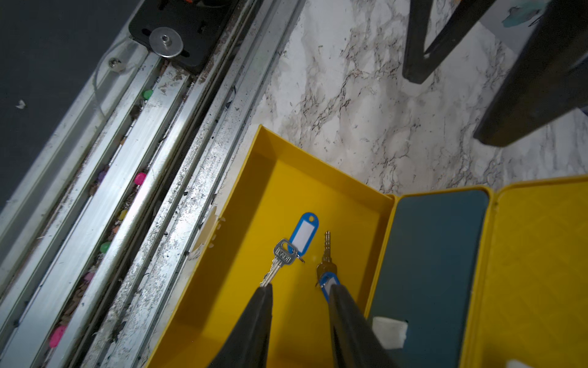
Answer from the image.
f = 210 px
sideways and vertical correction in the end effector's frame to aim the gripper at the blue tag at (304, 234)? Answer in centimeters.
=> 0.8 right; 6.4 down
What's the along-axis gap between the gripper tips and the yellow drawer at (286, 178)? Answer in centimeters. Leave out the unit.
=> 15.1
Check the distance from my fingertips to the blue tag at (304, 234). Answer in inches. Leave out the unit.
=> 5.4
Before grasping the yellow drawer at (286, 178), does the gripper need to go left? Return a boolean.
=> True
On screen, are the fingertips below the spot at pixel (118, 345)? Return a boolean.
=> False
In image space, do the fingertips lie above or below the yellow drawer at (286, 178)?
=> Below
